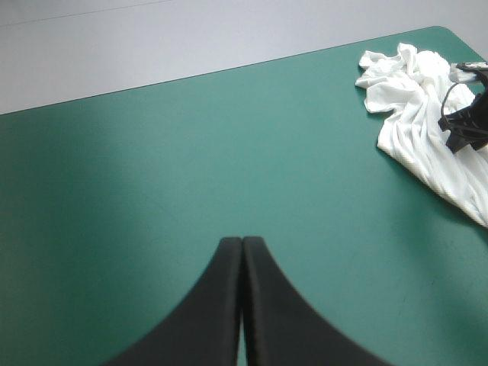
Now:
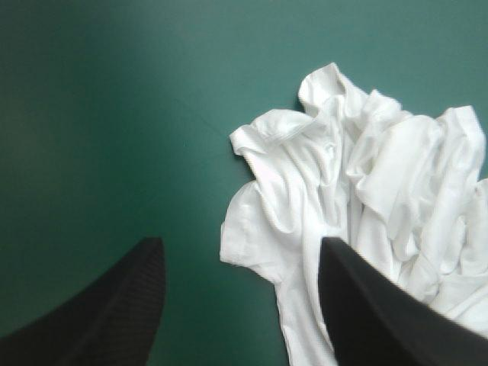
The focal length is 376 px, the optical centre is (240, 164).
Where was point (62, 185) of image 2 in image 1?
[52, 254]
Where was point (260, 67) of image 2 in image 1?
[207, 175]
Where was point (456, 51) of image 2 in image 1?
[340, 167]
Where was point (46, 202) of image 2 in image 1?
[37, 266]
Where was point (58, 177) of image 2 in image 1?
[50, 248]
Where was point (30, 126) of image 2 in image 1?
[35, 212]
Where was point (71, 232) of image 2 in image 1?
[53, 289]
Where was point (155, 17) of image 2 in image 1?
[136, 143]
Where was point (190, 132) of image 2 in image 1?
[153, 216]
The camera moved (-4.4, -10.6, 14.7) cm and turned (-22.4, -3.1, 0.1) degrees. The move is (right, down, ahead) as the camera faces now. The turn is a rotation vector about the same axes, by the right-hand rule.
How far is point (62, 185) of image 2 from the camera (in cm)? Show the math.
In image 1: (52, 254)
Lens distortion: small
Corrected for the turn = (52, 254) rotated by (22.4, 3.1, -0.1) degrees = (80, 105)
Disparity in y = 105 − 185 = -80 px
Pixels from centre = 105 − 164 = -59 px
Depth = (focal length × move down − pixels from centre × move ahead) / disparity = (376 × (-10.6) − (-59) × 14.7) / (-80) = (-3985.6 − (-867.3)) / (-80) = -3118.3 / (-80) = 39.0 cm
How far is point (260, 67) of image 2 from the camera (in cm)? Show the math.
In image 1: (207, 175)
Lens distortion: small
Corrected for the turn = (207, 175) rotated by (22.4, 3.1, -0.1) degrees = (226, 22)
Disparity in y = 22 − 67 = -45 px
Pixels from centre = 22 − 164 = -142 px
Depth = (focal length × move down − pixels from centre × move ahead) / disparity = (376 × (-10.6) − (-142) × 14.7) / (-45) = (-3985.6 − (-2087.4)) / (-45) = -1898.2 / (-45) = 42.2 cm
